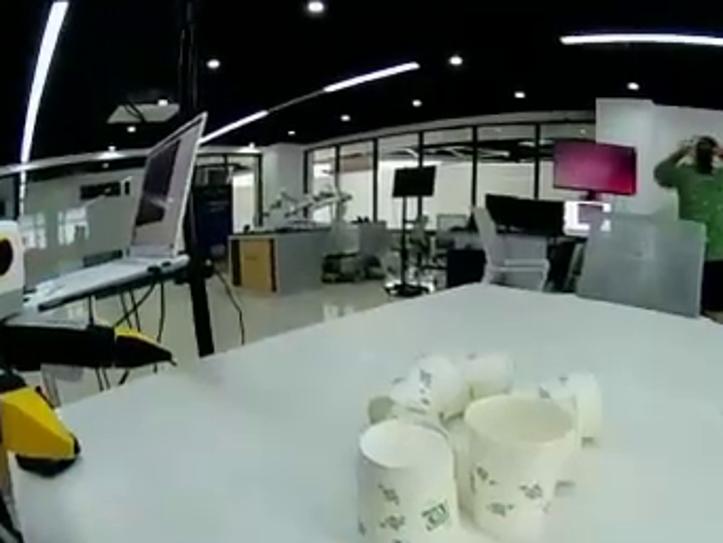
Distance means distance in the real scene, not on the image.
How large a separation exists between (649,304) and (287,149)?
18.275ft

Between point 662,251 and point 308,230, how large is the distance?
4.47 m

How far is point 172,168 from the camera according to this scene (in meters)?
0.77

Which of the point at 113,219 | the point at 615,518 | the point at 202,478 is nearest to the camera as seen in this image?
the point at 615,518

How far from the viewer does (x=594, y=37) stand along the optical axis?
9.720 feet

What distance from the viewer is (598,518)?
256 mm

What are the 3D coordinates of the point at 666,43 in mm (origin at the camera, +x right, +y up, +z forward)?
(2699, 2378, 3134)

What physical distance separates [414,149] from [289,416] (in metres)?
5.88

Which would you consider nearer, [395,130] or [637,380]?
[637,380]

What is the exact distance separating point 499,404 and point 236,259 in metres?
5.51

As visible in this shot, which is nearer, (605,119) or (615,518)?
(615,518)

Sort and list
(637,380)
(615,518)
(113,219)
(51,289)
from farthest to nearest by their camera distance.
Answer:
(113,219), (51,289), (637,380), (615,518)

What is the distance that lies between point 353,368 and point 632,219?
1294 mm

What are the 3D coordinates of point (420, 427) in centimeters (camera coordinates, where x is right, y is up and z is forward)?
(3.6, -9.6, 26.1)

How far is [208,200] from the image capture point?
5826 millimetres

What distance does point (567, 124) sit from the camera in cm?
518.1

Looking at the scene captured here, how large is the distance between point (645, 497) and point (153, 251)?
2.693ft

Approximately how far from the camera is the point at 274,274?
5.09 metres

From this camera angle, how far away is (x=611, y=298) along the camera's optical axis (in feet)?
4.60

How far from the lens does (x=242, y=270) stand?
5.48 meters

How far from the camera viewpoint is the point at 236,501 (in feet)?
1.03

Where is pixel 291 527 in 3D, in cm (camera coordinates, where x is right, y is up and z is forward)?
(-5.7, -18.0, 28.3)

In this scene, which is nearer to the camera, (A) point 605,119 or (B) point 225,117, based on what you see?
(A) point 605,119
